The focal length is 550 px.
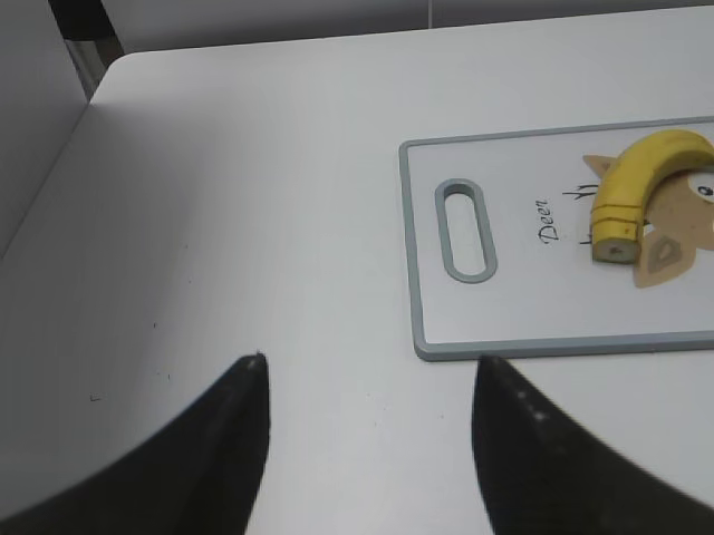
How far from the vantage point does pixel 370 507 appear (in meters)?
0.32

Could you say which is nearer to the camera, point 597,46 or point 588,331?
point 588,331

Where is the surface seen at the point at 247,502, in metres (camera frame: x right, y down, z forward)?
(-0.022, 0.048, 0.104)

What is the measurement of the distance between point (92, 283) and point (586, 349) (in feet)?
1.24

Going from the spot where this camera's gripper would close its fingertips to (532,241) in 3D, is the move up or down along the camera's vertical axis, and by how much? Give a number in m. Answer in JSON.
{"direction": "up", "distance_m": 0.039}

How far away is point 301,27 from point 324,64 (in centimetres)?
9.3

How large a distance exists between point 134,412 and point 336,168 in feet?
0.87

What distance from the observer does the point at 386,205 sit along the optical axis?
18.66 inches

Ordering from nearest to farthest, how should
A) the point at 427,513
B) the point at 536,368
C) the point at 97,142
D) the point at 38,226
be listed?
1. the point at 427,513
2. the point at 536,368
3. the point at 38,226
4. the point at 97,142

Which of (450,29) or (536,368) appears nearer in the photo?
(536,368)

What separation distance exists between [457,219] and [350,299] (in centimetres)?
11.5

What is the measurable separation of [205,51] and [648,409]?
0.60 meters

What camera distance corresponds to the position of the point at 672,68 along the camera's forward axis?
1.831 feet

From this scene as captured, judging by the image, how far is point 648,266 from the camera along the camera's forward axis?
40.2cm

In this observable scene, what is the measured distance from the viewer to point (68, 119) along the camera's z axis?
57.8 cm

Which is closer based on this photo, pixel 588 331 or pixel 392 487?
pixel 392 487

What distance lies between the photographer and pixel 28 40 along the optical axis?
0.51 meters

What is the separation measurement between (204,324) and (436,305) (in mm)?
173

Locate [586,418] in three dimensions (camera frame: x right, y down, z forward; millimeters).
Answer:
(139, 105, 342)

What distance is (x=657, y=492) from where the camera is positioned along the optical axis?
7.0cm

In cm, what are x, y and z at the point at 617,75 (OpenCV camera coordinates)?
(26.0, -17.7, 56.0)

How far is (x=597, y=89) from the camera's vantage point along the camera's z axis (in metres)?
0.55

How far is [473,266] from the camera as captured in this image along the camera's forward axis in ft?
1.38

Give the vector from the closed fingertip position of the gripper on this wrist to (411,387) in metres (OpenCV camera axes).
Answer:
(0.031, 0.059, 0.245)

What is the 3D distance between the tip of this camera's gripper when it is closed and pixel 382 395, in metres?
0.25

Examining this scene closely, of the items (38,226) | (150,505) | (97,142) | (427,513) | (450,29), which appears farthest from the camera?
(450,29)

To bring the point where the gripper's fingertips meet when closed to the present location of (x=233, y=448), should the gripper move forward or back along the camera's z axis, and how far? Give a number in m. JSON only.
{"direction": "back", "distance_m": 0.027}
